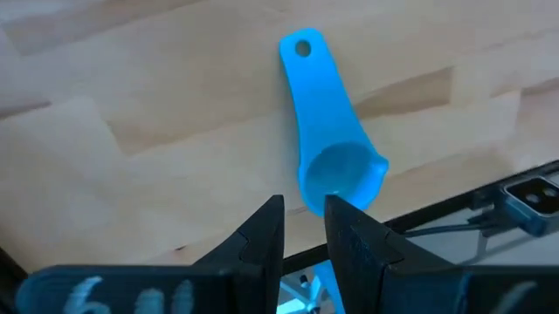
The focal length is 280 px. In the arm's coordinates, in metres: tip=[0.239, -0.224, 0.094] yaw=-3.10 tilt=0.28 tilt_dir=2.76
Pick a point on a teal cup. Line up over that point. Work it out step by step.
Teal cup: pixel (327, 131)
Spot straight below the gripper: (257, 122)
Offset right in the image ~ 0.041 m
Offset up in the image ~ -0.001 m
Image right, in the arm's axes = (cos(yaw), sin(yaw)) = (cos(-3.10), sin(-3.10)) = (-0.999, -0.042)
Image up, in the arm's axes = (-sin(yaw), cos(yaw)) = (0.042, -0.999)
Move = offset right * image right + offset up * image up = 0.041 * (-0.999, -0.042) + (-0.001) * (0.042, -0.999) = (-0.041, -0.001) m
New position = tip + move = (0.239, -0.224) + (-0.041, -0.001) = (0.198, -0.225) m
Distance to move = sqrt((-0.041)**2 + (-0.001)**2) = 0.041 m
Lined up before the move (within 0.02 m)? 0.041 >= 0.02, so no
